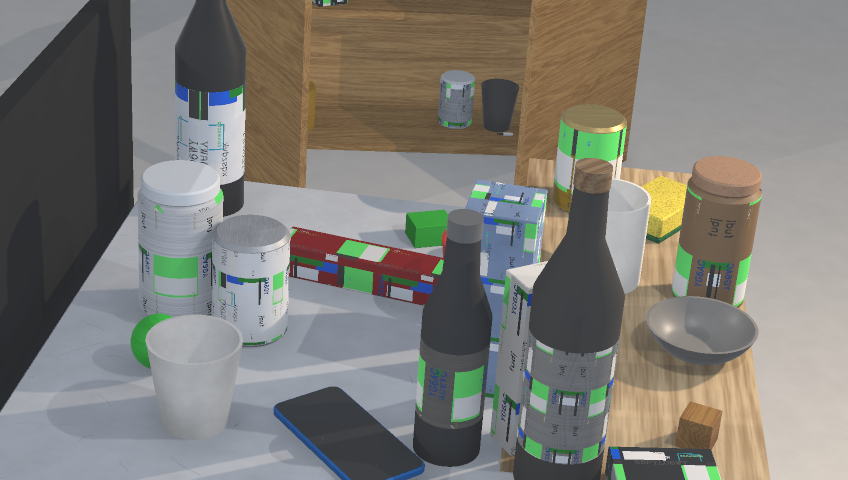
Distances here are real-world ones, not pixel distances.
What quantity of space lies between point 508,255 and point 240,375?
28.4 centimetres

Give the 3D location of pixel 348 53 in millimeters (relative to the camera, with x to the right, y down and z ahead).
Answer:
(-164, -405, 3719)

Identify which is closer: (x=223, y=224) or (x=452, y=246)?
(x=452, y=246)

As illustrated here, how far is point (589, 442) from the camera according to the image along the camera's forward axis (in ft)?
4.729

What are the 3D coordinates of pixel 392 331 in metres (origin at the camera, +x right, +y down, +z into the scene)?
(-0.031, 0.091, 1.698)

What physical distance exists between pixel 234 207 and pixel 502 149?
178.9 cm

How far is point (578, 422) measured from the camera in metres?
1.426

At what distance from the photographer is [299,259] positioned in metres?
1.767

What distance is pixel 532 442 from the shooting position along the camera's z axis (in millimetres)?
1449

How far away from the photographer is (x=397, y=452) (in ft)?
4.927

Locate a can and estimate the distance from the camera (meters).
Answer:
[252,277], 1.614 meters

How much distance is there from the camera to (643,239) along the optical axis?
177.9 centimetres

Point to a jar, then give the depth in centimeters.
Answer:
(177,237), 162.9 centimeters

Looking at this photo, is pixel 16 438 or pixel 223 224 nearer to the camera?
pixel 16 438

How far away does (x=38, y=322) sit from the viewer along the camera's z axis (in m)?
1.715

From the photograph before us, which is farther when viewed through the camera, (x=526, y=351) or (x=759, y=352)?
(x=759, y=352)

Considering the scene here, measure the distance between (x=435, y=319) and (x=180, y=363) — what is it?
8.73 inches

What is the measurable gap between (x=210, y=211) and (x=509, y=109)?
2101 mm

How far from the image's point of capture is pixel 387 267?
68.46 inches
